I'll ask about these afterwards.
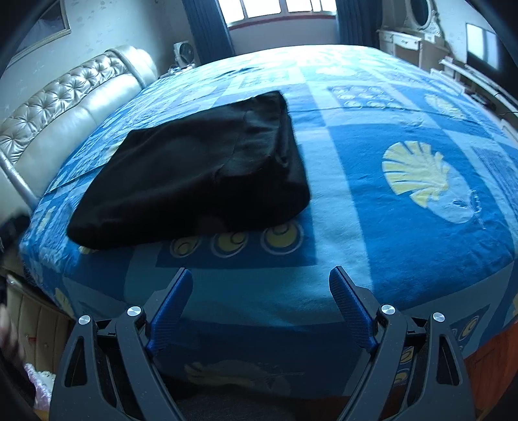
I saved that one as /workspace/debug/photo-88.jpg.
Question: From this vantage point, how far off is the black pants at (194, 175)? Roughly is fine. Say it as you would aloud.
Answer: One hundred sixty-two millimetres.

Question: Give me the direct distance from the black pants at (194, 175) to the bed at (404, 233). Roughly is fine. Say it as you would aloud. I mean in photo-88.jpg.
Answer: One hundred eighty-seven millimetres.

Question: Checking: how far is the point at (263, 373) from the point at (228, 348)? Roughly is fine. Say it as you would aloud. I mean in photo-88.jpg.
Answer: Thirty-one millimetres.

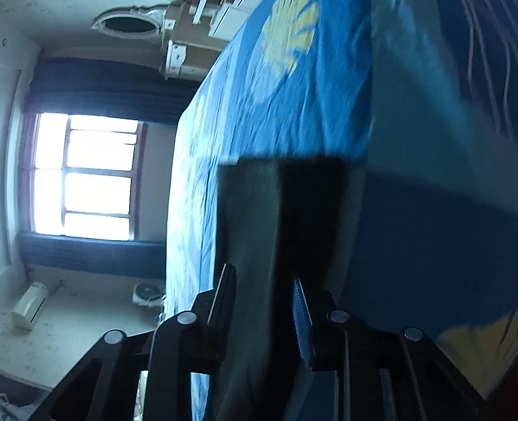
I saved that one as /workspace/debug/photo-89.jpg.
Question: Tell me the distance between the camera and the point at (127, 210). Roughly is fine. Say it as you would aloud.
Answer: Three thousand seventy-five millimetres.

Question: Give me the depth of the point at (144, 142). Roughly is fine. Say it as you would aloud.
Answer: Two thousand eight hundred seventy-six millimetres.

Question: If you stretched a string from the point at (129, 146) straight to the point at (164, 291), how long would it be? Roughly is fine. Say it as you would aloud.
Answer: One thousand nine hundred sixty millimetres.

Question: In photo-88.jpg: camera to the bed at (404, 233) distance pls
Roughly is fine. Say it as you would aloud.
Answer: One hundred thirty-five millimetres.

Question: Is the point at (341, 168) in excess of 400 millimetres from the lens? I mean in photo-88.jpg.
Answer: No.

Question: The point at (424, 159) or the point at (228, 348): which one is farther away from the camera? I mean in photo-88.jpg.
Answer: The point at (424, 159).

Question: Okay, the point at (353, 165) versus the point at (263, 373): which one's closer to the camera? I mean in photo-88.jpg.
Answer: The point at (263, 373).

